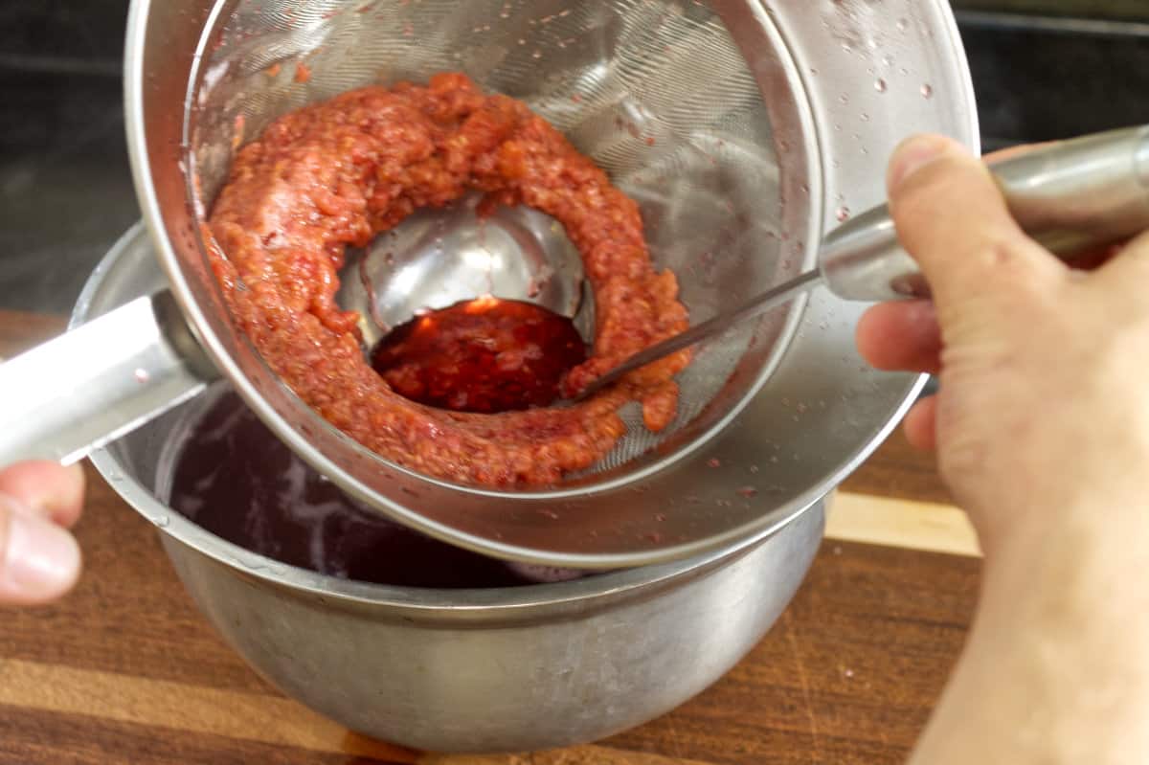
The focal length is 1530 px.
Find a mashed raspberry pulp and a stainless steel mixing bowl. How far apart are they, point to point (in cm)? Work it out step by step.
Mashed raspberry pulp: at (373, 194), depth ≈ 49.8 cm
Stainless steel mixing bowl: at (475, 630), depth ≈ 39.0 cm
Offset in the image plane ≈ 13.0 cm
Depth offset = 49.8 − 39.0 = 10.8 cm
Straight-line distance = √(offset in the image plane² + depth offset²) = √(13.0² + 10.8²) = 16.9 cm
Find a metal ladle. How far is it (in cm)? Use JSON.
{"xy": [464, 265], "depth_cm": 54.1}
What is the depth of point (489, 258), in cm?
54.2
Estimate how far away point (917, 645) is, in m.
0.501
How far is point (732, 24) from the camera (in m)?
0.478
